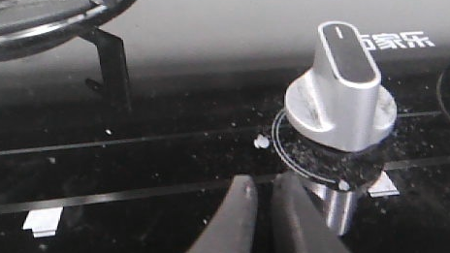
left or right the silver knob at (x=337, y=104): right
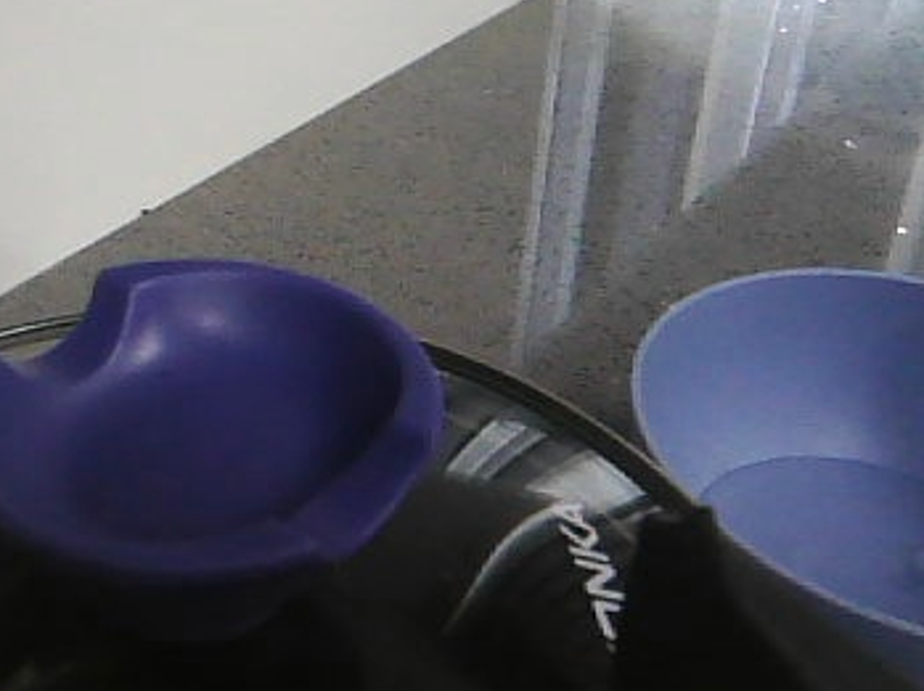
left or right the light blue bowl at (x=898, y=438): right
